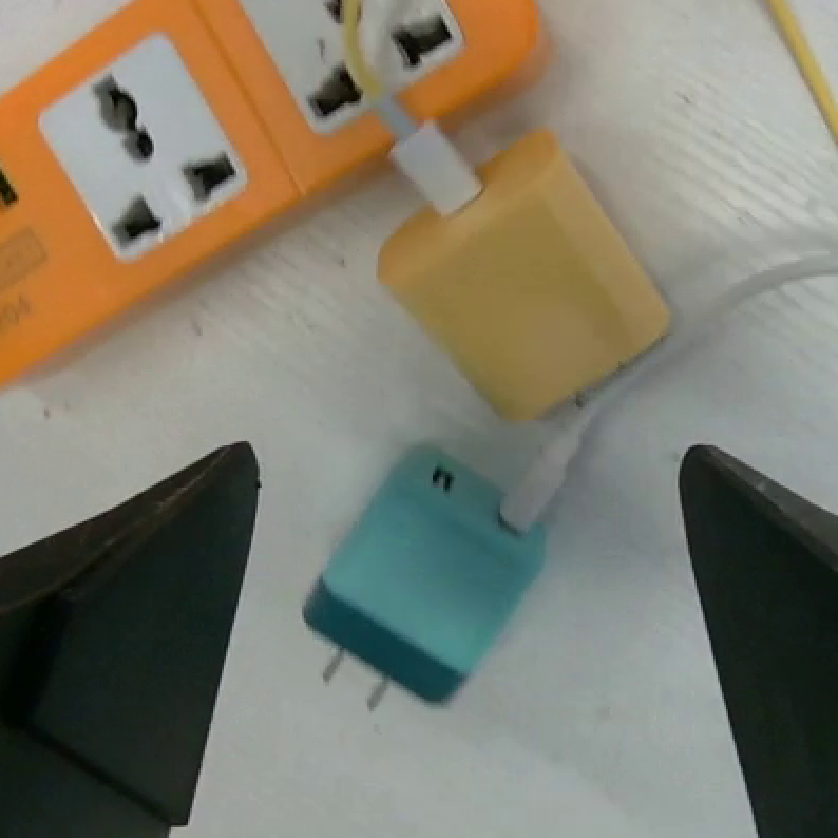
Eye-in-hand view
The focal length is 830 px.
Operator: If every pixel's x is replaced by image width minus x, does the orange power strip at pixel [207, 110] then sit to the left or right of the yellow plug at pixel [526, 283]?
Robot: Right.
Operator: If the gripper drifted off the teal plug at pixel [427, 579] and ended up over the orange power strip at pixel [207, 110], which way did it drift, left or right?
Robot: Left.
